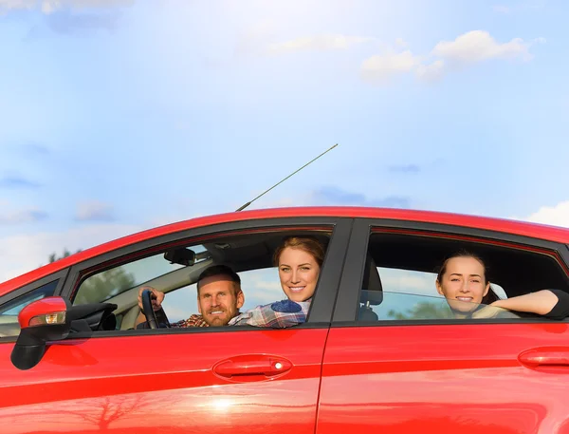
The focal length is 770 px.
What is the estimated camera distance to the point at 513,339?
2811 millimetres

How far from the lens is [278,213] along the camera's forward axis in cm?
318

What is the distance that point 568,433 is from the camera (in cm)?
262

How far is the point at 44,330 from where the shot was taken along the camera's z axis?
286 centimetres

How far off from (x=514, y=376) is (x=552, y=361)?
154mm

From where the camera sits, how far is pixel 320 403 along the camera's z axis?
8.78ft

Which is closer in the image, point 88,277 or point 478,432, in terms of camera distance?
point 478,432

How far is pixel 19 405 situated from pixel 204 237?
3.13 ft

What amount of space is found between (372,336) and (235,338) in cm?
51

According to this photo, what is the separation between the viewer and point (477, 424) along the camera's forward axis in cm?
262

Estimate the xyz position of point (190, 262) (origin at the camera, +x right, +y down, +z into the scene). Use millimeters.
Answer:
(-437, 211, 3564)

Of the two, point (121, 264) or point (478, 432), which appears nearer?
point (478, 432)

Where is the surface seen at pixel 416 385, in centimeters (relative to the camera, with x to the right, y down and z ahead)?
(46, 59, 270)

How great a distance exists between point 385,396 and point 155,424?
0.82 metres

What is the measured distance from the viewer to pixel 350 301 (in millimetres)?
2898

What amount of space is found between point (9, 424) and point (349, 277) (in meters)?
1.38

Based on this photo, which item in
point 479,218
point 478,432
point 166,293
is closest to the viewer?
point 478,432

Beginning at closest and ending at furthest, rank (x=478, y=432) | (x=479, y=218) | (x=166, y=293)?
(x=478, y=432) < (x=479, y=218) < (x=166, y=293)

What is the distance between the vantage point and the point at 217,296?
3.58m

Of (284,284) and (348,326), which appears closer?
(348,326)

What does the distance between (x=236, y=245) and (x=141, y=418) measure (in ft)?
3.36

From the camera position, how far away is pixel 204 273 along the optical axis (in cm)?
372

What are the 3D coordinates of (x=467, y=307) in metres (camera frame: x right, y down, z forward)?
(0.71, 0.35, 3.01)
